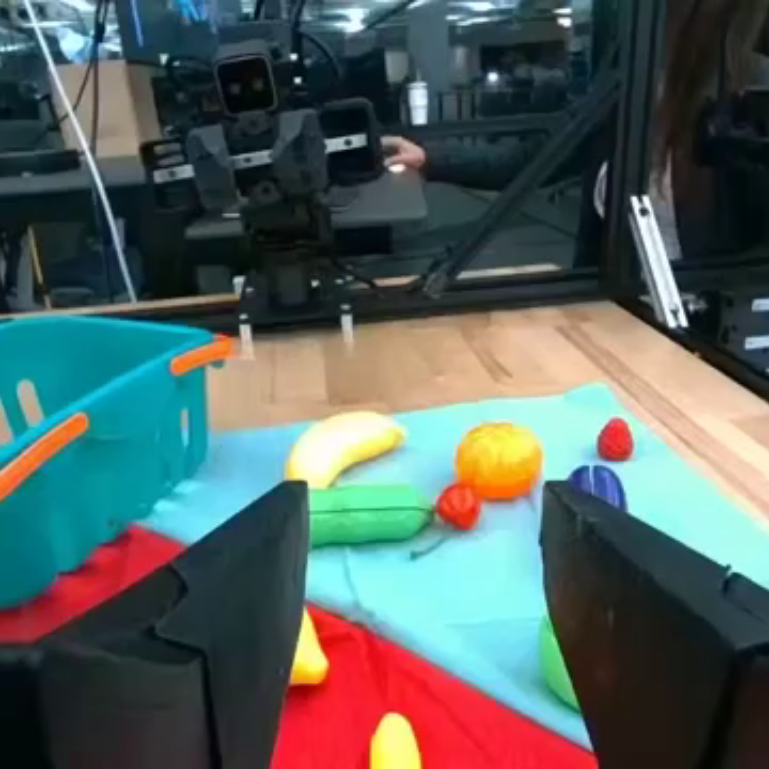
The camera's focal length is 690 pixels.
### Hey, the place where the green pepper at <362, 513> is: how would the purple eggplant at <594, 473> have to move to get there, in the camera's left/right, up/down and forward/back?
left 5.0 inches, down 0.8 inches and back 0.0 inches

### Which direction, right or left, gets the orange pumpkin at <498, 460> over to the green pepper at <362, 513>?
left

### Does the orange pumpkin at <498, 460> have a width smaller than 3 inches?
yes

